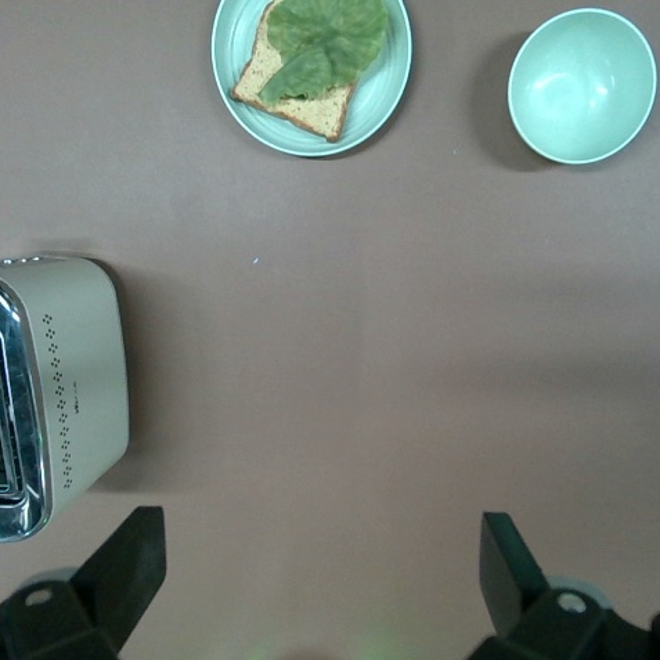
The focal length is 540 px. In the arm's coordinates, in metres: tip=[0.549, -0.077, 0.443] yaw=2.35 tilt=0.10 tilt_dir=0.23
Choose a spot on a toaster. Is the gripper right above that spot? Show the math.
Toaster: at (15, 338)
Where the gripper would land: (368, 325)
Gap right in the picture ~ -0.287 m
Gap up in the picture ~ 0.018 m, after correcting for the viewing angle (in raw pixels, the point is below the landing spot)
Picture right, in the arm's axes = (cos(yaw), sin(yaw)) = (cos(2.35), sin(2.35)) = (-0.703, 0.711)
Picture up, in the arm's axes = (-sin(yaw), cos(yaw)) = (-0.711, -0.703)
Move = gap right * picture right + gap up * picture up = -0.287 * (-0.703, 0.711) + 0.018 * (-0.711, -0.703) = (0.189, -0.217) m
Goal = tip + move = (0.549, -0.077) + (0.189, -0.217) = (0.738, -0.294) m
Distance to move = sqrt(0.189**2 + (-0.217)**2) = 0.288 m
Lined up (within 0.02 m)? 0.288 >= 0.02, so no
